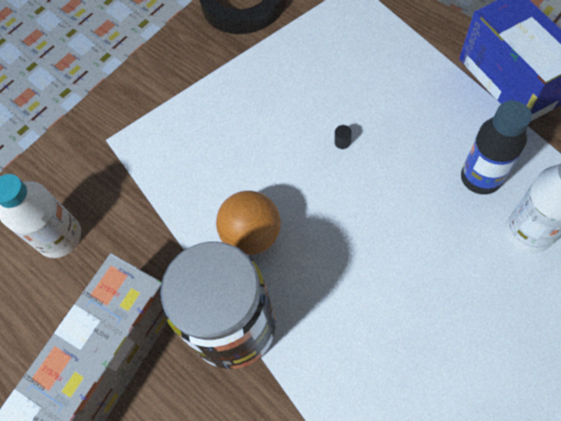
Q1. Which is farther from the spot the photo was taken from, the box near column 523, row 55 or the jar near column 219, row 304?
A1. box

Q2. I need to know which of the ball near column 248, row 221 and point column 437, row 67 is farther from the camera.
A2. point column 437, row 67

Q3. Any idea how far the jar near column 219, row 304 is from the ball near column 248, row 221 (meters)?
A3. 0.121

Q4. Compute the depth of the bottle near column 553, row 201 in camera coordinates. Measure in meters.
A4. 0.493

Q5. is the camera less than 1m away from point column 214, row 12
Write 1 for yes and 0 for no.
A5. 1

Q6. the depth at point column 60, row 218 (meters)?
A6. 0.578

